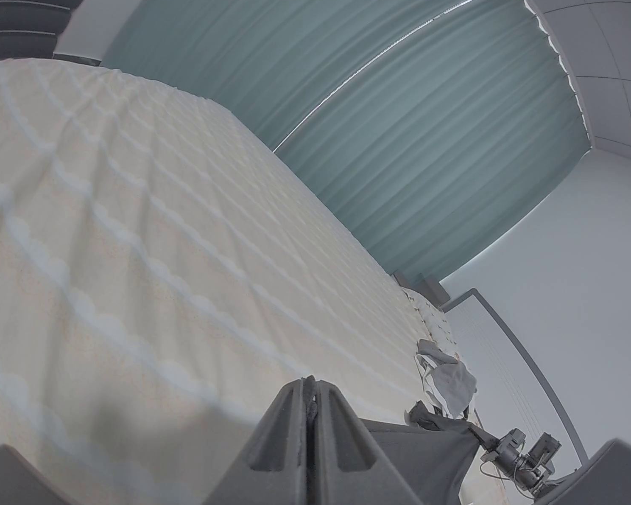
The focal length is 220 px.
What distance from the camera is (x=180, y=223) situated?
23.8cm

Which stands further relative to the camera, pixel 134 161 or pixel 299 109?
pixel 299 109

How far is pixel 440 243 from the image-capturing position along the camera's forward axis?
67.81 inches

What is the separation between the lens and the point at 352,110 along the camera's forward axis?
128.6cm

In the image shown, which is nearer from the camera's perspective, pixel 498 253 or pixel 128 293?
pixel 128 293

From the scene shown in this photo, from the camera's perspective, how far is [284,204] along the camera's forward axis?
2.013ft

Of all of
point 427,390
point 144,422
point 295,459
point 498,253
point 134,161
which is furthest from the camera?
point 498,253

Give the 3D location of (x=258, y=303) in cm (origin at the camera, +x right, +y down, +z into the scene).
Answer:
(-7.0, 6.2, 26.2)

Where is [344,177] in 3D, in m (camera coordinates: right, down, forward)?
(0.201, -0.512, 1.473)

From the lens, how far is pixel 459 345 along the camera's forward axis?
133.2 centimetres

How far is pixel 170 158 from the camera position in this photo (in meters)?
0.308

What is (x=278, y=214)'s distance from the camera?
520mm

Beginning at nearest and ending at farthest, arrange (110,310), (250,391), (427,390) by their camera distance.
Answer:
1. (110,310)
2. (250,391)
3. (427,390)

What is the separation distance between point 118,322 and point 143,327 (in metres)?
0.019

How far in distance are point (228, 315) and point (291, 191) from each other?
64.0 cm

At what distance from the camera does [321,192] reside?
151.0 centimetres

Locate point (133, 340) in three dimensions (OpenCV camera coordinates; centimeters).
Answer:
(-13.0, 6.0, 12.1)

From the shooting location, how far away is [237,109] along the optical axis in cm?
125.3

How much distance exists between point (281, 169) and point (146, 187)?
2.467 feet

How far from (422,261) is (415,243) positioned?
20.2 cm

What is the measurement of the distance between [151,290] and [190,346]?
0.193ft

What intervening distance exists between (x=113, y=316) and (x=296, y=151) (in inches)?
57.24

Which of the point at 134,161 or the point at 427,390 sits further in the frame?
the point at 427,390
